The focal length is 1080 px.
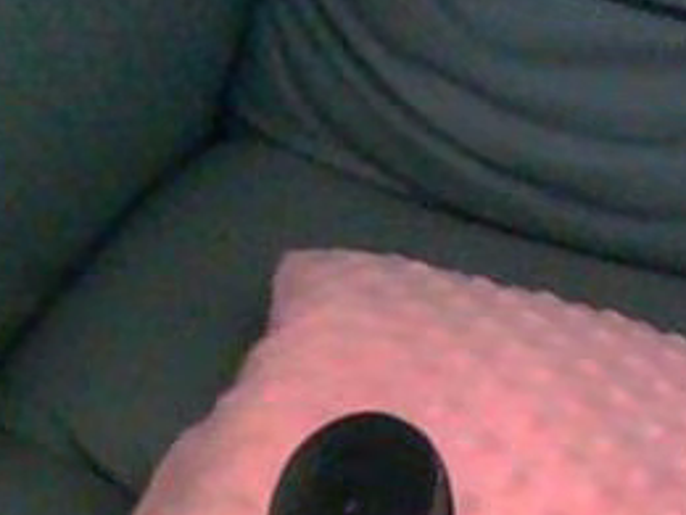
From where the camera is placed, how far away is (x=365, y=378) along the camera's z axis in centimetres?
37.0

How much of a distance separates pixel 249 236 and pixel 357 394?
20.0cm

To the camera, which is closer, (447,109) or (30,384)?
(30,384)

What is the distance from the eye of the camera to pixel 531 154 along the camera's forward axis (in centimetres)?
56.5

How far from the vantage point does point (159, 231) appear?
1.788ft

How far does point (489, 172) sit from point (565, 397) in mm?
226

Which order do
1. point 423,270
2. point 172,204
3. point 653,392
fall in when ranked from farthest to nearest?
point 172,204, point 423,270, point 653,392

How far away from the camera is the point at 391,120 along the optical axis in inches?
22.98

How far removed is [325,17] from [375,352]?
0.27 metres

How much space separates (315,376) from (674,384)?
0.13m

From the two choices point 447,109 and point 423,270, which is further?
point 447,109

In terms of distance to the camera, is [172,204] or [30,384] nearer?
[30,384]

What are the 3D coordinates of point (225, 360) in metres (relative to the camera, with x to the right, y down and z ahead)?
(-0.049, 0.046, 0.475)

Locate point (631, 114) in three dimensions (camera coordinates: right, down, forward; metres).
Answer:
(0.150, -0.074, 0.553)

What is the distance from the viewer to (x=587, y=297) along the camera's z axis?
1.796 feet

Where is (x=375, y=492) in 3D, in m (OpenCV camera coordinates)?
(0.003, 0.018, 0.082)

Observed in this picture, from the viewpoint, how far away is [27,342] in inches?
18.72

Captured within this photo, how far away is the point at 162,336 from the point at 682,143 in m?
0.28

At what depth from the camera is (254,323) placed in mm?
496

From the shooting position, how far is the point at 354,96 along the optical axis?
590 mm

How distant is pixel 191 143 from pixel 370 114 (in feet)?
0.32

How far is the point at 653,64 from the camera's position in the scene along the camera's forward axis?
0.55 meters

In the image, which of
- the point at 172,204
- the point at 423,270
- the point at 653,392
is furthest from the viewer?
the point at 172,204
